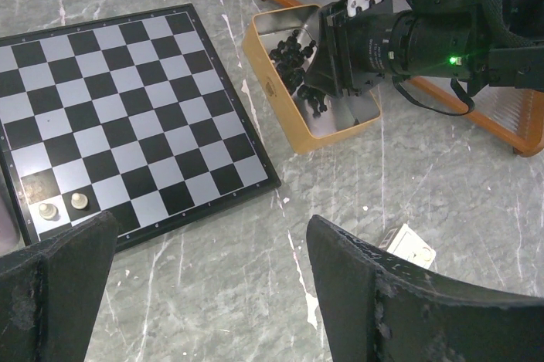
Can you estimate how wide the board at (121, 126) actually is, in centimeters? 28 centimeters
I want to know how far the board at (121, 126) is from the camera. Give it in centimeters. 38 centimeters
